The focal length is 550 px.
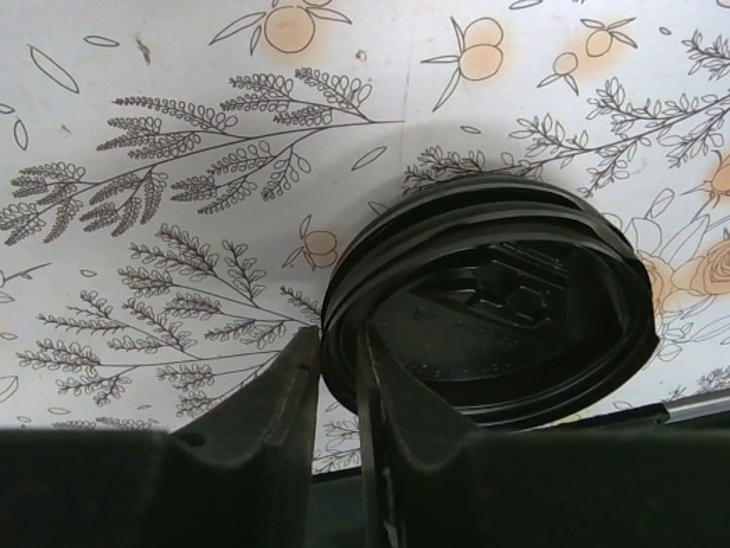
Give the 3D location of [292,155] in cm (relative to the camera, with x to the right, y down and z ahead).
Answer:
(-1.9, -3.2, 14.4)

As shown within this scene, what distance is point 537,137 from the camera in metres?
0.151

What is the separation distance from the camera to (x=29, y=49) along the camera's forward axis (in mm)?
119

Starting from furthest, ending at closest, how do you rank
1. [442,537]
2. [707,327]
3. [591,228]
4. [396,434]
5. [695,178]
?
[707,327] > [695,178] > [591,228] > [396,434] > [442,537]

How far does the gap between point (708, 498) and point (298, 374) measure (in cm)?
8.2

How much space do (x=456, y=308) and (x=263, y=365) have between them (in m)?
0.072

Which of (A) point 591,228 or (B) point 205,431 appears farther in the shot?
(A) point 591,228

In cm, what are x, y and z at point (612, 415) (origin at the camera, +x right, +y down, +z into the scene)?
(10.5, 6.0, 23.6)

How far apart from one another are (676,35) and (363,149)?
84 millimetres

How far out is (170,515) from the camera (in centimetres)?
3.6

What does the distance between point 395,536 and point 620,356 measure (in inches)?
5.15

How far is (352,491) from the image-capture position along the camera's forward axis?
24.6 centimetres

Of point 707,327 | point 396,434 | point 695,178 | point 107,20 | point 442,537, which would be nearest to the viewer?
point 442,537

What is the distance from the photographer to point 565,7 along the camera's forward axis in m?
0.132

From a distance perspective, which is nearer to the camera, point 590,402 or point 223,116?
point 223,116

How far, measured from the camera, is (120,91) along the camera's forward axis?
0.419ft

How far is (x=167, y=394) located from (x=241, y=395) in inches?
4.27

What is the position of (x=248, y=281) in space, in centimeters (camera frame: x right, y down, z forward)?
(-3.6, 0.2, 16.6)

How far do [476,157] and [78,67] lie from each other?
4.05 inches

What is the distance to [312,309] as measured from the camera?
0.580 feet

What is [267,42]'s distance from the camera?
126 mm

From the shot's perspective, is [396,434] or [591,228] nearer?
[396,434]

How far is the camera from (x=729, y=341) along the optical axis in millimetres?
216
